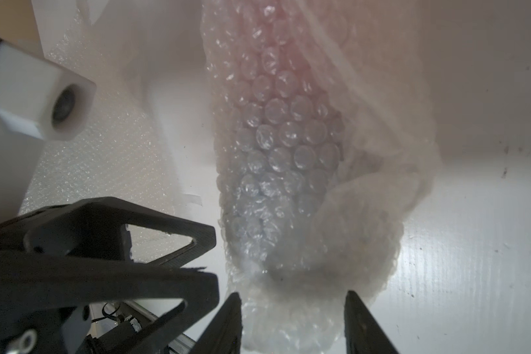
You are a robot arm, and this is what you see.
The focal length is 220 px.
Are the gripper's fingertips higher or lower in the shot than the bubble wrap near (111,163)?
lower
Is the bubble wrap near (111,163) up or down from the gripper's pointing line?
down
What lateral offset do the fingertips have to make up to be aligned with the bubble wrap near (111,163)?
left: 294 mm
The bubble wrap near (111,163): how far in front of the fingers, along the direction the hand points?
approximately 273 mm
